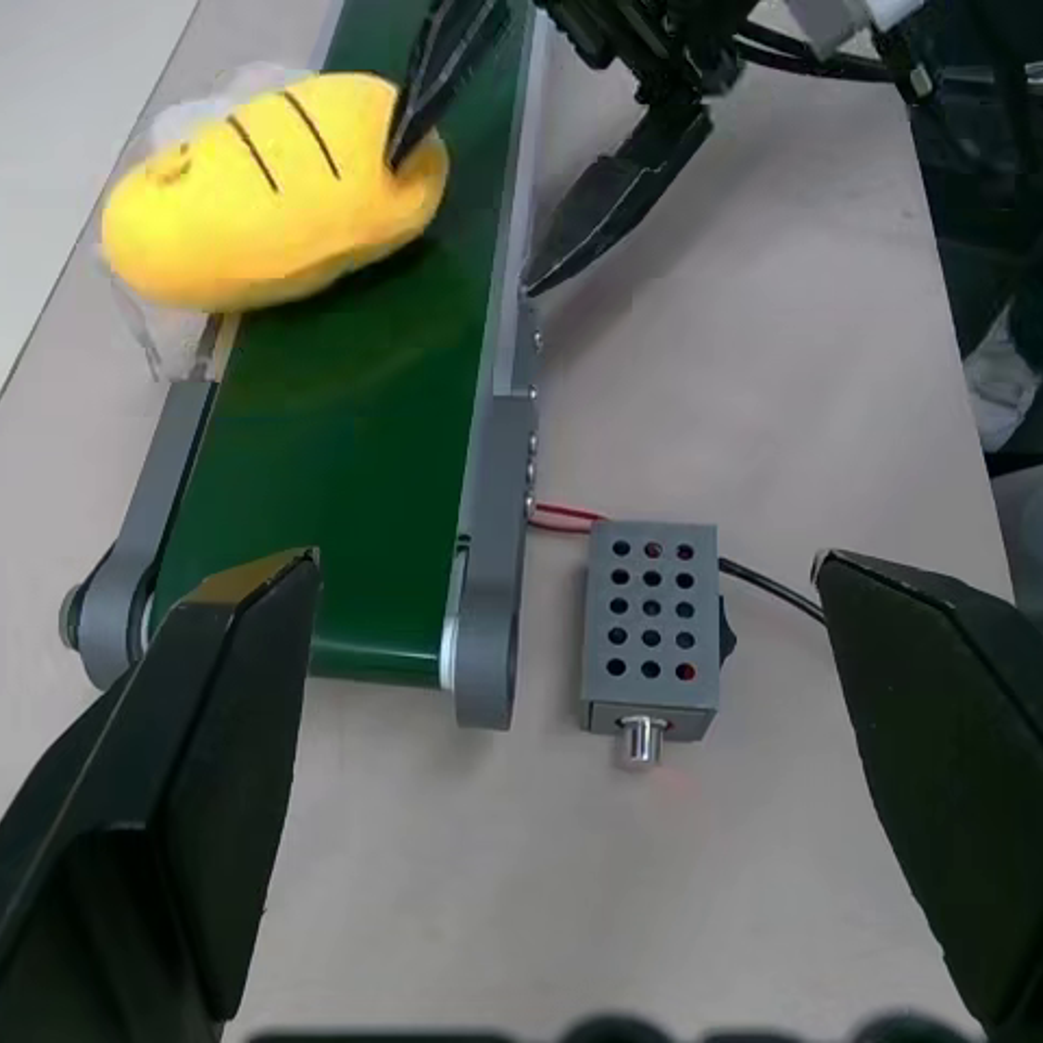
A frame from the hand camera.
### Which side edge of the image, right or left, would the yellow toy reach if pushed sideways along the longest route out? Answer in JSON.
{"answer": "right"}

### To get rid of the yellow toy with a single half-width crop, which side should I cut away, left or right? Answer in JSON.
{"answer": "left"}

